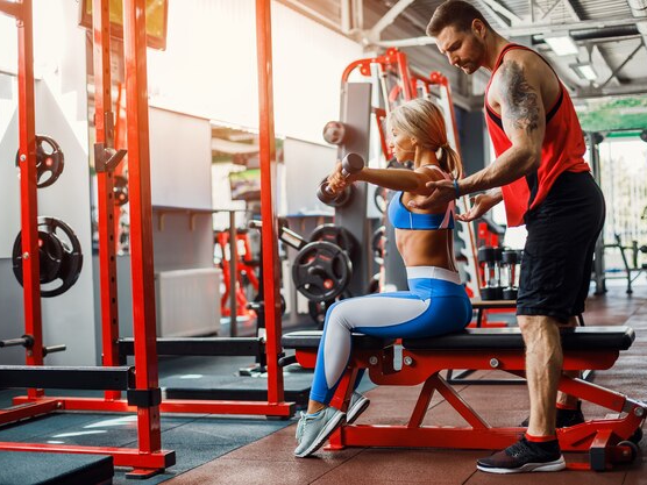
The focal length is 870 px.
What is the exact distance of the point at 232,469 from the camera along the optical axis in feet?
9.49

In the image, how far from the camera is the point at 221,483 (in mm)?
2711

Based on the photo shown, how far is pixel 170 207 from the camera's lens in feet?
20.5

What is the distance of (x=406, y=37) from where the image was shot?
1139 centimetres

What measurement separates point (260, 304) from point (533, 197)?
2707 millimetres

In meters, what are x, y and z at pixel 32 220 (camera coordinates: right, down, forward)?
(-1.32, -0.10, 3.95)

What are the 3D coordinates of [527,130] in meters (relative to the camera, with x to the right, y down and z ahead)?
(0.57, -0.31, 2.40)

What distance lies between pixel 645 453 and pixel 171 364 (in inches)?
148

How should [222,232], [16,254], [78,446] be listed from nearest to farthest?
[78,446]
[16,254]
[222,232]

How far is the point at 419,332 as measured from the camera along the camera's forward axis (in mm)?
2866

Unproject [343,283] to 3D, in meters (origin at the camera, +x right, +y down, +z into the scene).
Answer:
(0.11, 0.23, 4.79)

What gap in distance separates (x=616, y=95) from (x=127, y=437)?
465 inches

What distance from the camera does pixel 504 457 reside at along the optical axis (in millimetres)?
2597

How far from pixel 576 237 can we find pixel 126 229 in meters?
4.35

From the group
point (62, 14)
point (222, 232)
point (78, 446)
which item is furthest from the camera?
point (222, 232)

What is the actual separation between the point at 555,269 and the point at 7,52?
151 inches

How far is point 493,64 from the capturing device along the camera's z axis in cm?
261

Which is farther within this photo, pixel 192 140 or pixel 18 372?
pixel 192 140

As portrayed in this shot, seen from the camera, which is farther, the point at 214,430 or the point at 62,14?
the point at 62,14

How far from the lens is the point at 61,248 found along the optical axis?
4.16 meters

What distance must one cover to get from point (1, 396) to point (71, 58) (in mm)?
2061

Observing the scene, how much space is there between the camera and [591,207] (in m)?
2.57

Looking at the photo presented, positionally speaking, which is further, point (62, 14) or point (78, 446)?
point (62, 14)
